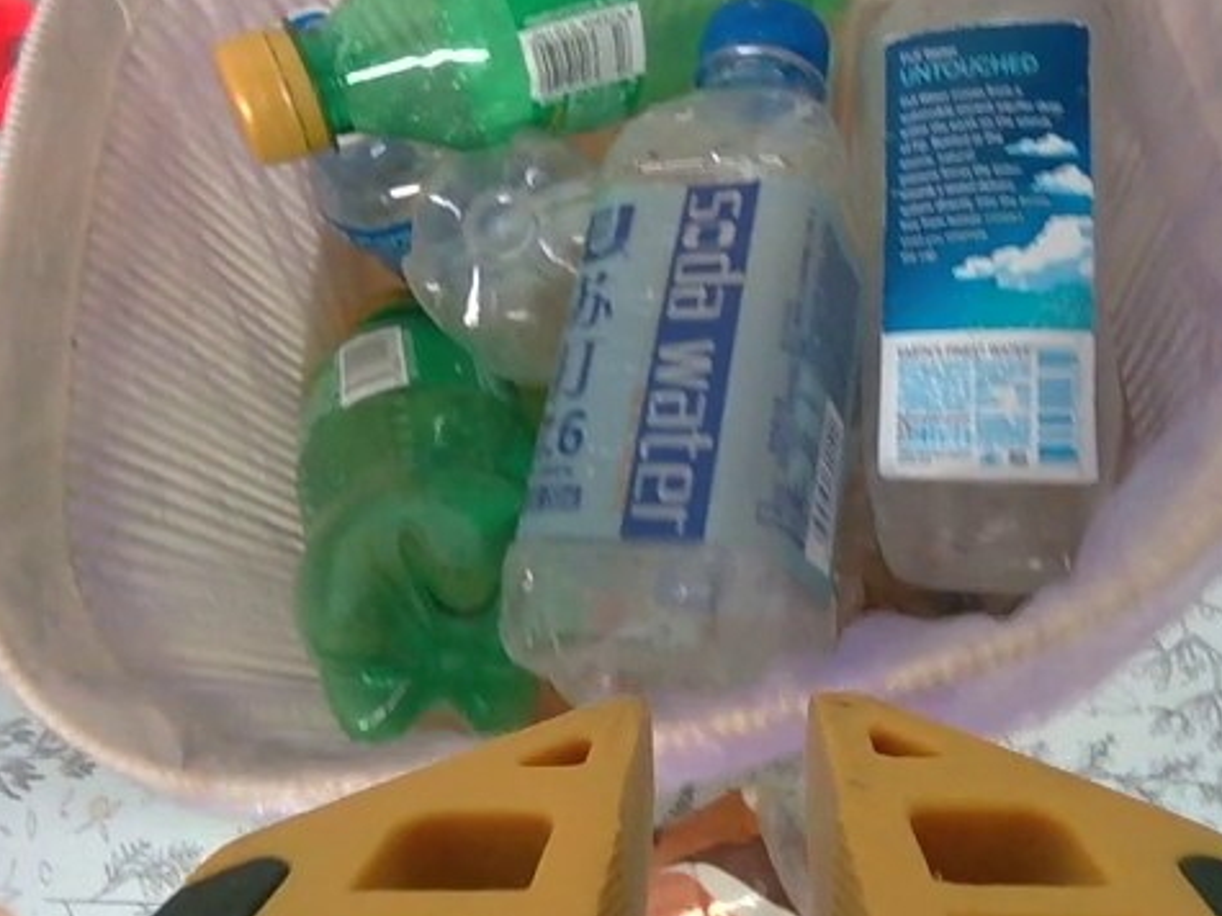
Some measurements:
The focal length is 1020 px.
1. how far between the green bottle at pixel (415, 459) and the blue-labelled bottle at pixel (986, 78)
147 millimeters
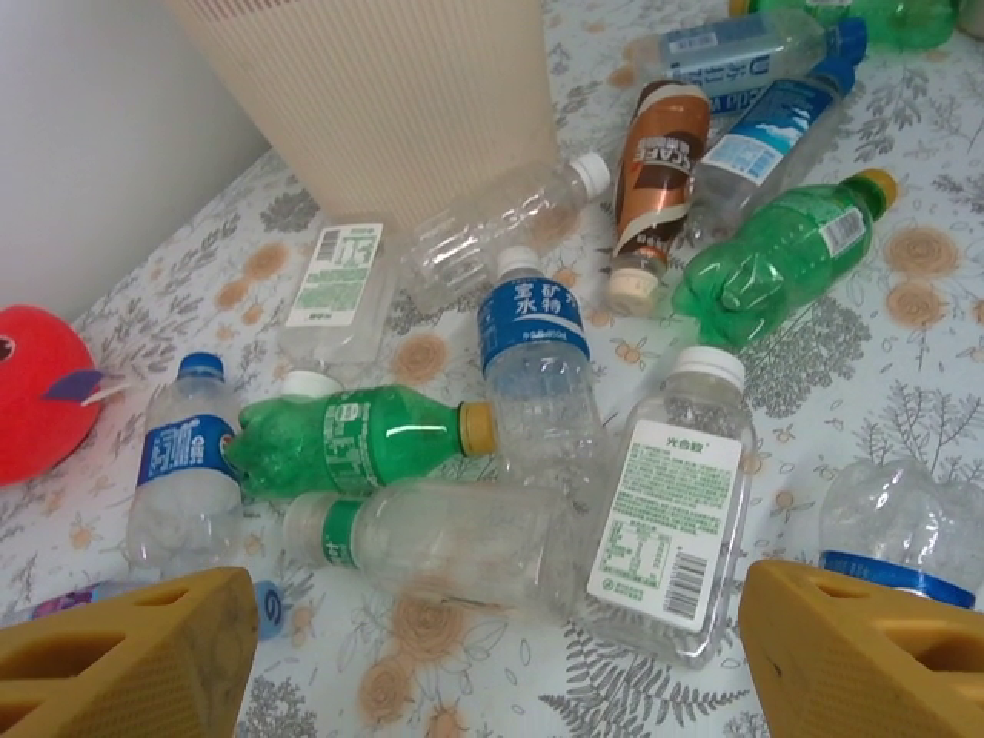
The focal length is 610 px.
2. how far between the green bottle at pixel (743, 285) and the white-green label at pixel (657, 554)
145 millimeters
